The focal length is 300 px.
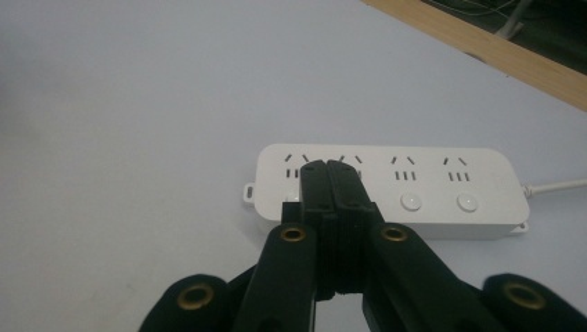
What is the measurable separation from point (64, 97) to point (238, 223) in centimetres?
23.6

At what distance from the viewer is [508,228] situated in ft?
0.715

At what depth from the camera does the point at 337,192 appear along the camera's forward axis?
3.52 inches

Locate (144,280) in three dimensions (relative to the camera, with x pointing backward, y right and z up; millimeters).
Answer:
(-216, -107, -83)

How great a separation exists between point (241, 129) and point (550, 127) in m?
0.308

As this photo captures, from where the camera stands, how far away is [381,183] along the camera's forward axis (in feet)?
0.741

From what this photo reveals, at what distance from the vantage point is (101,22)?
1.239ft

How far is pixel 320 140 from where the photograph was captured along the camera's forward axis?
285 mm

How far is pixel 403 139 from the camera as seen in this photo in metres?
0.289

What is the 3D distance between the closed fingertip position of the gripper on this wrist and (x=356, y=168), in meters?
0.127

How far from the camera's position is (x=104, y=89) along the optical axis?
31.7 cm

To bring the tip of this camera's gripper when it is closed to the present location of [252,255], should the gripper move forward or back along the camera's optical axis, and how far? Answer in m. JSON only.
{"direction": "forward", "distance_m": 0.115}

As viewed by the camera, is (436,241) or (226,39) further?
(226,39)

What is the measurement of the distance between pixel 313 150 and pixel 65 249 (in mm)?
204

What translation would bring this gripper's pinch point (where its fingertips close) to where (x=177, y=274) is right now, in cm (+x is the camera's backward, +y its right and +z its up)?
(-10.6, -9.3, -7.3)

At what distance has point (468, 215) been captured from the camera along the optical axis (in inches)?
8.41

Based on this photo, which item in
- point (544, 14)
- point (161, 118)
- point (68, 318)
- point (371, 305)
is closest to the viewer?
point (371, 305)

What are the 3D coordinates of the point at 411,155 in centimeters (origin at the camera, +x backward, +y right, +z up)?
(-24.0, 9.5, 0.8)

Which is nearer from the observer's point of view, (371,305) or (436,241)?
(371,305)

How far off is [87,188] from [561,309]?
0.981 ft

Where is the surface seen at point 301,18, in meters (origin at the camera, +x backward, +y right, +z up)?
(-0.391, 0.011, 0.192)

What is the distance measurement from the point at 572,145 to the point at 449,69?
0.139 metres

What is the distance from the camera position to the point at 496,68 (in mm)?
352

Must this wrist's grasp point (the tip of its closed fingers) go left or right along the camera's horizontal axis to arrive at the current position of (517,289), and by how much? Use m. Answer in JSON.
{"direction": "right", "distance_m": 0.034}

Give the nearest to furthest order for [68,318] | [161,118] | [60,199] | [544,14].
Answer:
1. [68,318]
2. [60,199]
3. [161,118]
4. [544,14]

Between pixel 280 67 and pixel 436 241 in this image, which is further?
pixel 280 67

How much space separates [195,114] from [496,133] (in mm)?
298
